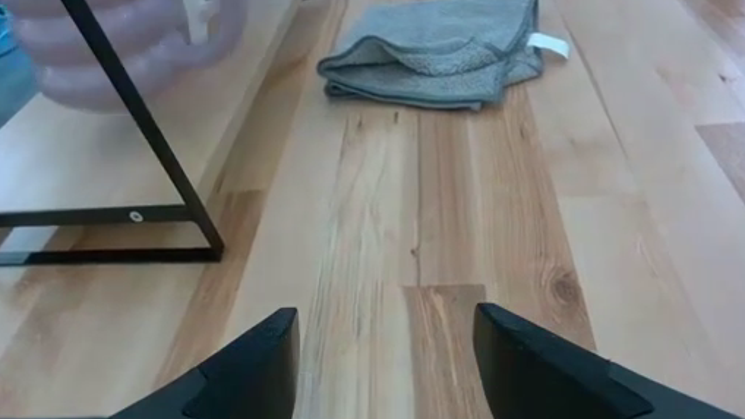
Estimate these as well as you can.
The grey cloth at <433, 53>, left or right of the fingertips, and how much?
Right by 6.1cm
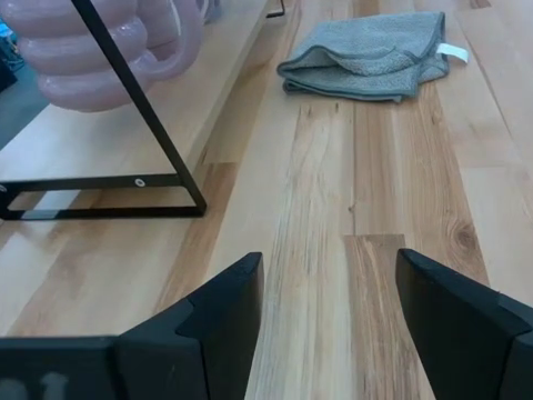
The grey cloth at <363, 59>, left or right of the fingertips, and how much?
Right by 5.8cm
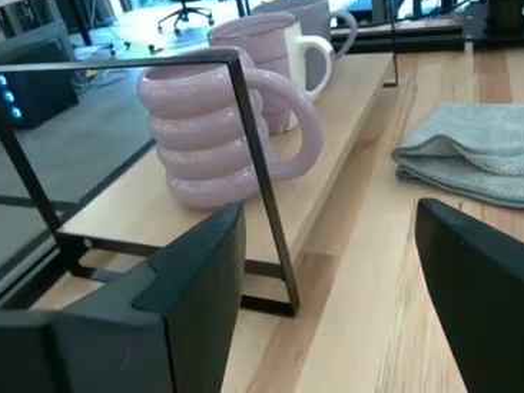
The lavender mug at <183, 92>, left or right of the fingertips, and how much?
Left by 7.8cm
